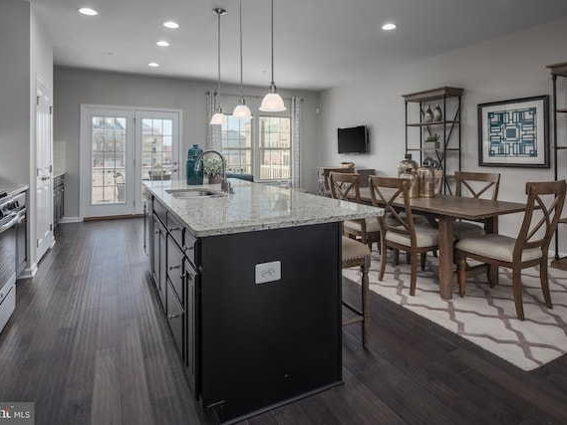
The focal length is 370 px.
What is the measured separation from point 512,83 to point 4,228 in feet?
17.8

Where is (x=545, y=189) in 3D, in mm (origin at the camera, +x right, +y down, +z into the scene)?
(1755, -154, 2494)

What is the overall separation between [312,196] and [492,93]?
3.82m

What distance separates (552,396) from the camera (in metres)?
1.72

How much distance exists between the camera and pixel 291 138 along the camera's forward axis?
847 cm

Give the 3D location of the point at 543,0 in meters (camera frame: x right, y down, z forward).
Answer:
(2.53, -2.07, 3.63)

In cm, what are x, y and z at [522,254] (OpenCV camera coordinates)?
(168, 29, 262)

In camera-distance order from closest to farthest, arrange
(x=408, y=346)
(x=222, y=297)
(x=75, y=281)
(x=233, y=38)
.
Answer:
(x=222, y=297)
(x=408, y=346)
(x=75, y=281)
(x=233, y=38)

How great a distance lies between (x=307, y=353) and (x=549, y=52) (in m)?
4.57

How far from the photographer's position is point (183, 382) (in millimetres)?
1838

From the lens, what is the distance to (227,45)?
5.11 metres

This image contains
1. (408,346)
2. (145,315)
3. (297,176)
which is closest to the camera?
(408,346)

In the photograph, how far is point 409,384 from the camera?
182cm

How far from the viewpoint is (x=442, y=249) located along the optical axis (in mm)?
2934

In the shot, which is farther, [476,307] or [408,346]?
[476,307]

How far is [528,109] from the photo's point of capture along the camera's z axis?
14.5 feet

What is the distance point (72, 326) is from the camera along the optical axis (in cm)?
246

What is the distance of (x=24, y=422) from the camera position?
5.14 ft

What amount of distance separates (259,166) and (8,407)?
6.91m

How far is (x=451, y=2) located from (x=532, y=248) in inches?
101

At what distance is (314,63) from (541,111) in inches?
130

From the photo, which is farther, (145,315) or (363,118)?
(363,118)

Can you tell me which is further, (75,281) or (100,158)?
(100,158)
